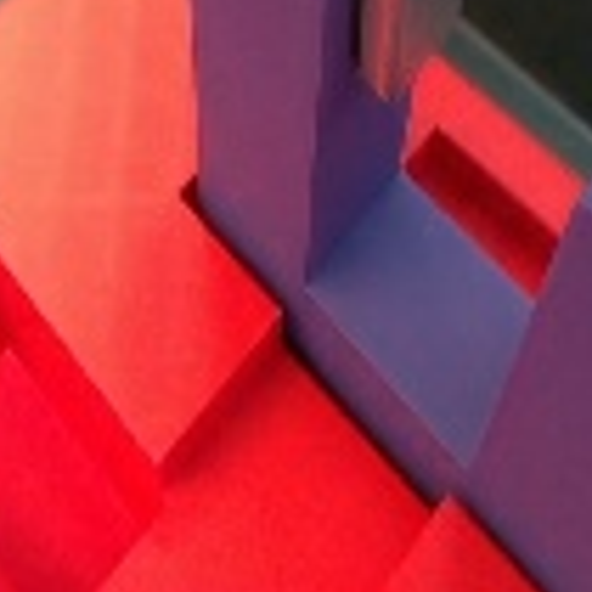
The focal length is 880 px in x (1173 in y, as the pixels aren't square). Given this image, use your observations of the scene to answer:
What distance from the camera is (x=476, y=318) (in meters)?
0.176

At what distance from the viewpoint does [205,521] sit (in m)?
0.172

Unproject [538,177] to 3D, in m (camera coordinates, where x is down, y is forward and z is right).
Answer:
(-0.020, 0.195, 0.054)

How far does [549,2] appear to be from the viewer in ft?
0.864

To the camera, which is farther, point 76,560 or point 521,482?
point 76,560

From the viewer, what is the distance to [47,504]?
20.8 cm

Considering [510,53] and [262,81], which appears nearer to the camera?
[262,81]

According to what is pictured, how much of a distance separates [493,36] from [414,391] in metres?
0.139

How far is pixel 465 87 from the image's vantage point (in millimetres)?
205

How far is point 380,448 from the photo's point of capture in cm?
18.4

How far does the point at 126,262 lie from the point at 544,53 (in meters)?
0.151

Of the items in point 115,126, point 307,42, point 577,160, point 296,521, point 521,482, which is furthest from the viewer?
point 577,160

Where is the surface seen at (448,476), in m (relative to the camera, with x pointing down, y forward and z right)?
(0.025, 0.172, 0.029)

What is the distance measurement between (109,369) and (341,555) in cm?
5.1

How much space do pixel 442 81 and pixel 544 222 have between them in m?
0.035

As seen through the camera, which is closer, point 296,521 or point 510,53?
point 296,521

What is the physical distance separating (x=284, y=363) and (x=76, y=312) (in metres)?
0.043

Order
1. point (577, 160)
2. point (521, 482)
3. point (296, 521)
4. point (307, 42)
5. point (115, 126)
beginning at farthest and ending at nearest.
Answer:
1. point (577, 160)
2. point (115, 126)
3. point (296, 521)
4. point (521, 482)
5. point (307, 42)

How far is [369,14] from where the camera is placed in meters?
0.132

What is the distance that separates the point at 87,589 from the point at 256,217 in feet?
0.249

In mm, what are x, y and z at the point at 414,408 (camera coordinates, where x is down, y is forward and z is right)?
(15, 169, 22)

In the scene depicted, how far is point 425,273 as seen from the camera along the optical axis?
0.179 m

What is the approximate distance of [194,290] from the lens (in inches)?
7.13
